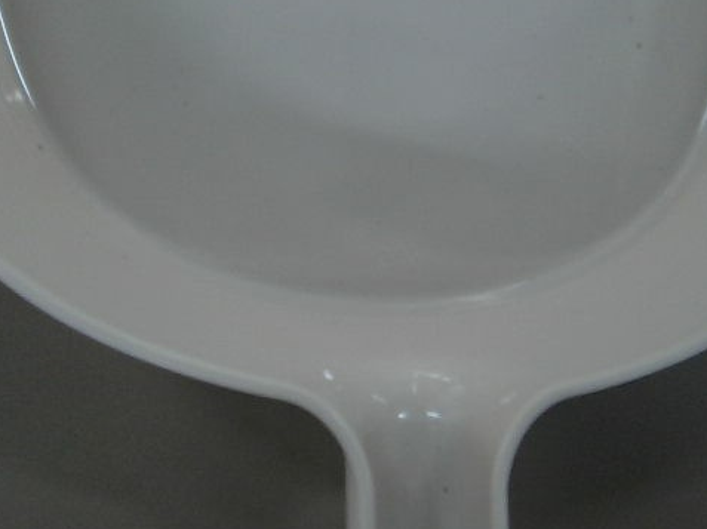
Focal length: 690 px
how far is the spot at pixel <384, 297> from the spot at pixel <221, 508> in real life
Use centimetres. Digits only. 7.6
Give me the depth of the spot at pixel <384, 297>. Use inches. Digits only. 6.7
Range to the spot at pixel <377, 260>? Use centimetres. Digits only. 17.7
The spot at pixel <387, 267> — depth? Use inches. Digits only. 7.0
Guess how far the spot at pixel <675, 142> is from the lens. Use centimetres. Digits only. 18.7
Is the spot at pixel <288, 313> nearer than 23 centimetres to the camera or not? Yes.
